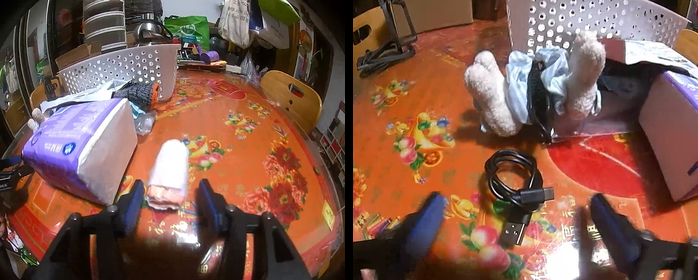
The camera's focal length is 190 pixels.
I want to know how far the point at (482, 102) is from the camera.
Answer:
About 13 centimetres.
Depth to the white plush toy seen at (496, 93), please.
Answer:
About 13 centimetres.
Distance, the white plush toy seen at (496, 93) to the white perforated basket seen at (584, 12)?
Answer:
About 17 centimetres.
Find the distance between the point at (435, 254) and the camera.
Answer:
About 10 centimetres.
